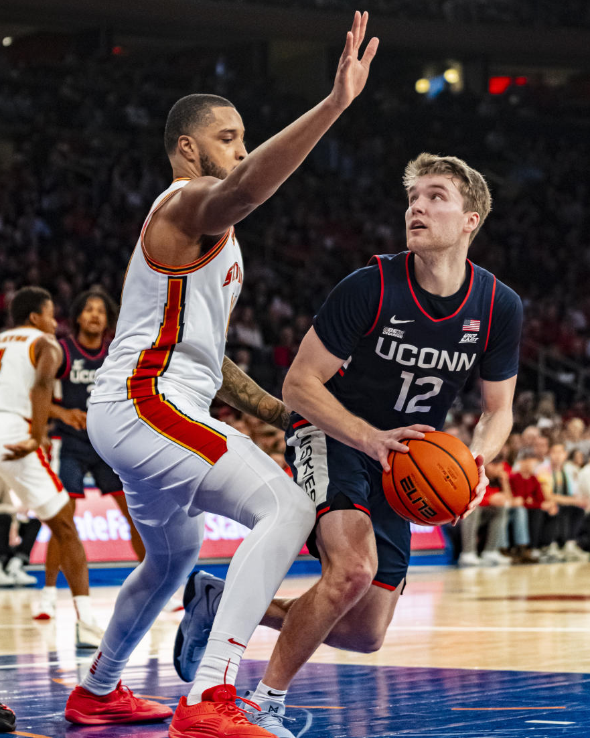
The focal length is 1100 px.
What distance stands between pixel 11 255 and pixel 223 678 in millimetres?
15878

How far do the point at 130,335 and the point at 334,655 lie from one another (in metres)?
3.20

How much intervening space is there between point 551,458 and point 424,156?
10.6 meters

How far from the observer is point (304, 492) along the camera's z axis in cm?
395

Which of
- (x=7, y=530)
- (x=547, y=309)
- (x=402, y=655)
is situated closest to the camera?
(x=402, y=655)

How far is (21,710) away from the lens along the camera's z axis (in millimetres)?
4633

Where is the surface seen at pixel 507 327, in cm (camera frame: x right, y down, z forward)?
(85, -17, 439)

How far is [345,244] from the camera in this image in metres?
23.9

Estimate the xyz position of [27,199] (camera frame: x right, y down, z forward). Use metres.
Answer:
(-4.84, -3.06, 19.97)

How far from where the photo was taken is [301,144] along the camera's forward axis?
3.25 metres

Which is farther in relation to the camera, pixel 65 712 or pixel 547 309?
pixel 547 309

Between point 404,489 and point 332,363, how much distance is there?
567 mm

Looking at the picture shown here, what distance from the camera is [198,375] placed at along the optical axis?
12.8 feet

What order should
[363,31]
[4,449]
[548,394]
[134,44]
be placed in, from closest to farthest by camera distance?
[363,31] < [4,449] < [548,394] < [134,44]

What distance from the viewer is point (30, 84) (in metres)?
23.1

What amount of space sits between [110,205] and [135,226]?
2.33 feet

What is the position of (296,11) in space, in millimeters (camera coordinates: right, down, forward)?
(31, -8027, 24731)

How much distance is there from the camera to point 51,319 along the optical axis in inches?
303

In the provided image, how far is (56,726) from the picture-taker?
168 inches

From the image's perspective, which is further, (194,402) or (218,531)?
(218,531)

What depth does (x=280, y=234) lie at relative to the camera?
23.0 meters

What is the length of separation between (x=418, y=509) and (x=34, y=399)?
4231mm
